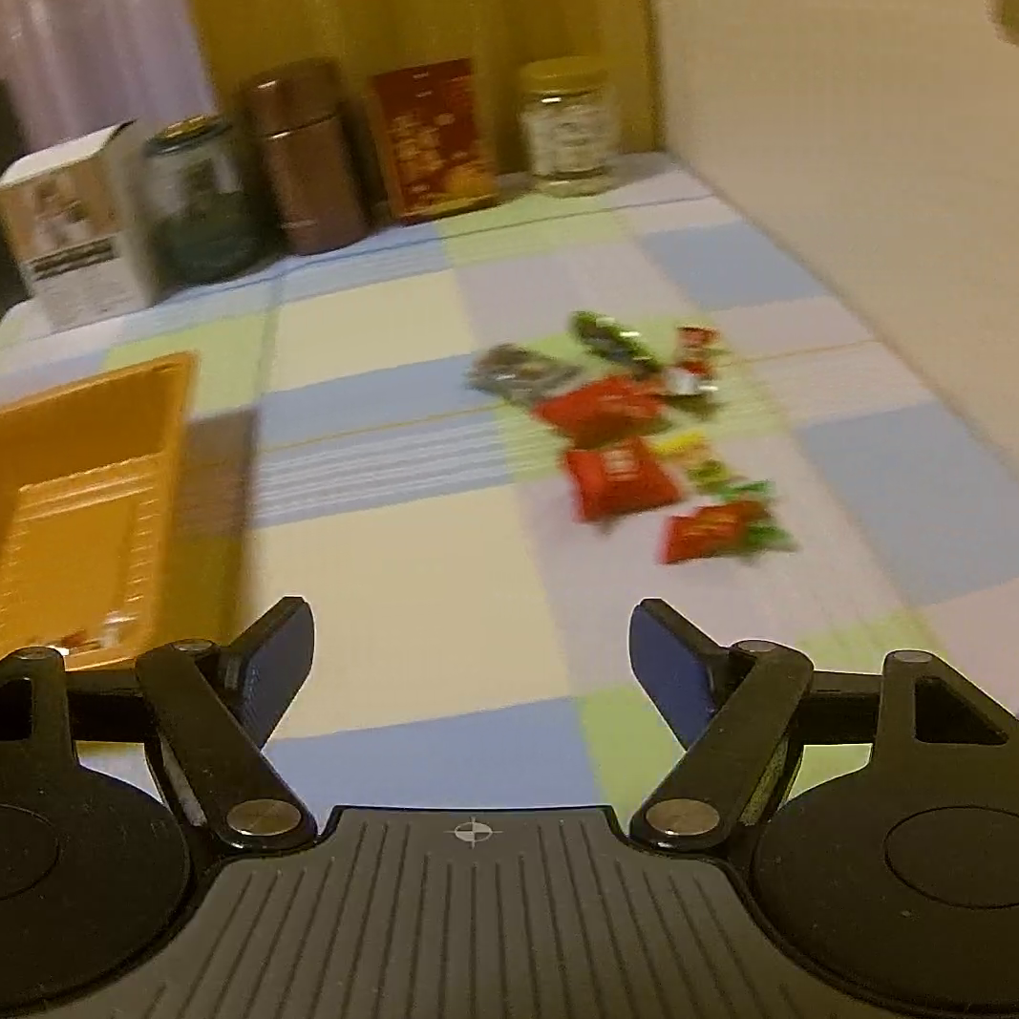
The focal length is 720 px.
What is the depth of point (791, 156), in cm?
53.3
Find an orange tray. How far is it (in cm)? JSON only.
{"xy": [41, 531], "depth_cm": 45.1}
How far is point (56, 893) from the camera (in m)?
0.043
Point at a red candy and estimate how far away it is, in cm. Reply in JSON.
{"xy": [619, 479], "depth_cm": 37.1}
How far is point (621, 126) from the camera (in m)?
0.787
